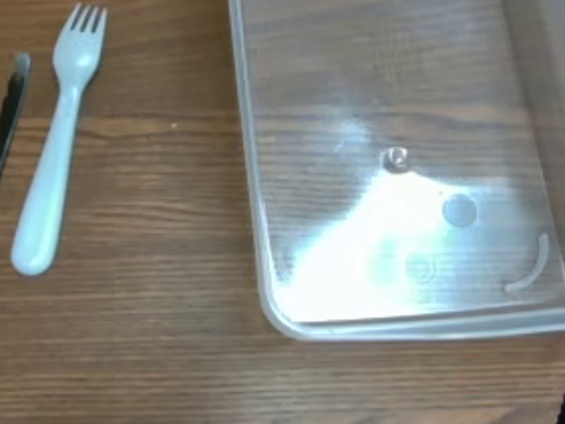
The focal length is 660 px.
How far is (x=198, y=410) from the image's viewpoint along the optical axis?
12.58 inches

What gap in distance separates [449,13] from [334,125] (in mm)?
105

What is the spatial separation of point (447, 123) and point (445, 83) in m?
0.025

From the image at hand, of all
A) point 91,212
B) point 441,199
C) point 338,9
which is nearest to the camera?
point 91,212

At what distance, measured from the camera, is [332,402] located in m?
0.327

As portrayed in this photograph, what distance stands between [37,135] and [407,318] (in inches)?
8.58

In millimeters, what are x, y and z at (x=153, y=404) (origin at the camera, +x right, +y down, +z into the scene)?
(-62, 92, 318)

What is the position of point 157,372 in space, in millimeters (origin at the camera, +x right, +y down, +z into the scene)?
(-61, 78, 322)

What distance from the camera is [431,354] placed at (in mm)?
338

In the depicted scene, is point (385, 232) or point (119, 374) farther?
point (385, 232)

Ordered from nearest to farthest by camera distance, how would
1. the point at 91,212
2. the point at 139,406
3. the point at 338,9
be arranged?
the point at 139,406
the point at 91,212
the point at 338,9

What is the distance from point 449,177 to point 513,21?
11.1 centimetres

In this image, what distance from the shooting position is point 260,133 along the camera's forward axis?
1.180 feet

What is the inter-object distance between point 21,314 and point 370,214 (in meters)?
0.186

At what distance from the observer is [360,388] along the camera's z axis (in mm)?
330

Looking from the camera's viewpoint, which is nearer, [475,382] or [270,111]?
[475,382]

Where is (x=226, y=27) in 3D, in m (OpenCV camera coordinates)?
(-0.033, -0.108, 0.374)

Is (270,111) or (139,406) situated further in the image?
(270,111)

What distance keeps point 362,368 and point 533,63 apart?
204 millimetres

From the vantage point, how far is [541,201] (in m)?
0.365

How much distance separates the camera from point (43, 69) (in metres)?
0.356

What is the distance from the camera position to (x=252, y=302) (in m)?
0.336

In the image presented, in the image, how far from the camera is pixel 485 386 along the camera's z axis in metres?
0.337
